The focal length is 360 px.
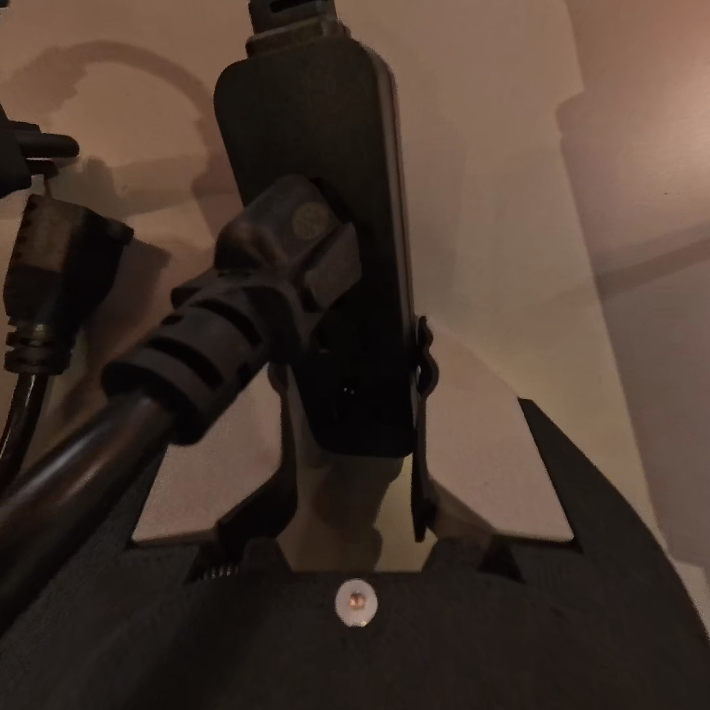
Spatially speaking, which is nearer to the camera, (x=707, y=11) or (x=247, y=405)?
(x=247, y=405)

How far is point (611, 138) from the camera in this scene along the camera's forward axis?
6.59 inches

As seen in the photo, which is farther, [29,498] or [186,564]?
[186,564]

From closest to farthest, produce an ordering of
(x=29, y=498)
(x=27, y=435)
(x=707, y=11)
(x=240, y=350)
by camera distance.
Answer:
1. (x=29, y=498)
2. (x=240, y=350)
3. (x=27, y=435)
4. (x=707, y=11)

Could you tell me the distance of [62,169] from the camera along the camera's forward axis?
148mm

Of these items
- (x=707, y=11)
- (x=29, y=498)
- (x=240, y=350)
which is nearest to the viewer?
(x=29, y=498)

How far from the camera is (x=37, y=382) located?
131 millimetres

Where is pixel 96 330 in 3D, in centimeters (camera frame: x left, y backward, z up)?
(10.6, -14.8, 1.0)

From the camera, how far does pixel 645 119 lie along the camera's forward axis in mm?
169

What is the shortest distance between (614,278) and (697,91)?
100 millimetres

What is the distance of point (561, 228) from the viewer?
16.4cm

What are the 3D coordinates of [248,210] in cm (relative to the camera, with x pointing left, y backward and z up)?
(2.1, -7.0, 2.8)

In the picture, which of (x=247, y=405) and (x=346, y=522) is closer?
(x=247, y=405)

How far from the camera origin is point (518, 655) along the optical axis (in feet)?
0.15

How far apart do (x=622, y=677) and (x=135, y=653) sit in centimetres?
5.9

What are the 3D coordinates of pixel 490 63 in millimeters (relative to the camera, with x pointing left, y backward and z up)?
(-62, -164, 133)

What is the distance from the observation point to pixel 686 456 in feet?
0.54

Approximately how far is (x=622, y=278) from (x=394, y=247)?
0.443ft

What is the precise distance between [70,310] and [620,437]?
0.755 feet

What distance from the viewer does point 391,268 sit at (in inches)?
3.72

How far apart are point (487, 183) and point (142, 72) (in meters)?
0.15

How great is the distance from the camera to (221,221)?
0.15 m

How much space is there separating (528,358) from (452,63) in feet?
0.45
